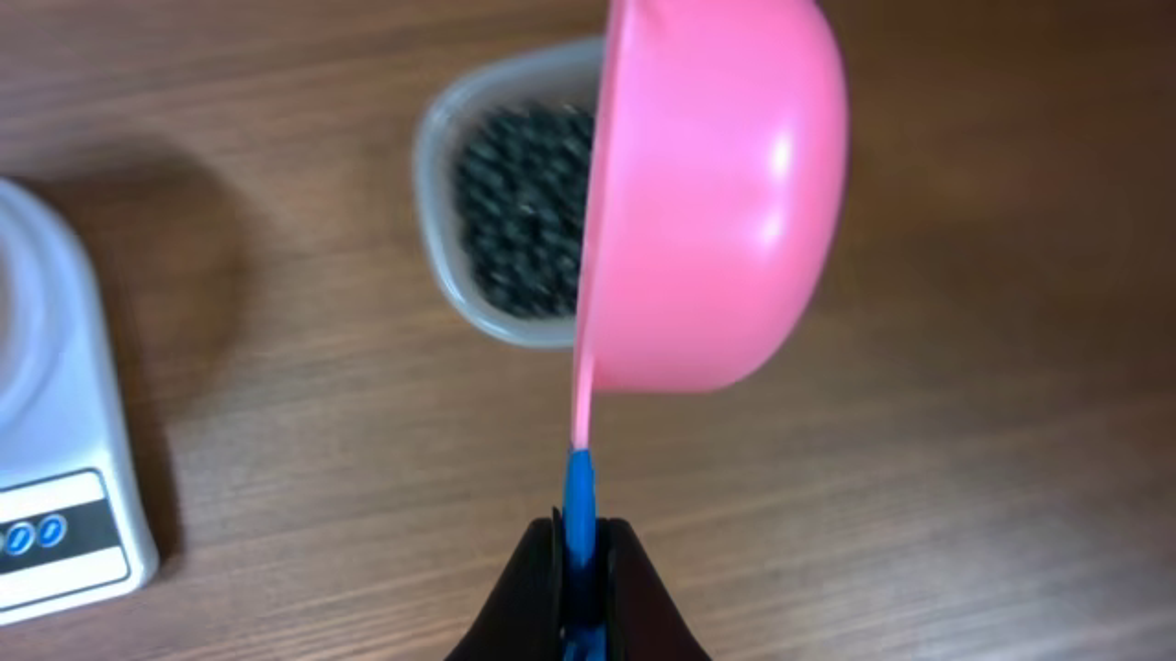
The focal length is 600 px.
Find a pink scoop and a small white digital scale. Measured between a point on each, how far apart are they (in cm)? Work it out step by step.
Pink scoop: at (721, 120), depth ≈ 8.3 cm
Small white digital scale: at (79, 557), depth ≈ 27.3 cm
Difference across the image ≈ 28.5 cm
Depth difference = 27.3 - 8.3 = 19.0 cm
Straight-line distance = sqrt(difference across the image^2 + depth difference^2) = sqrt(28.5^2 + 19.0^2) = 34.3 cm
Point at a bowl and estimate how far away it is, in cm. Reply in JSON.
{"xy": [548, 76], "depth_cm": 24.6}
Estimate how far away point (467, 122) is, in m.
0.249
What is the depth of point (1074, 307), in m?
0.328
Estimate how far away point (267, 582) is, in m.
0.295
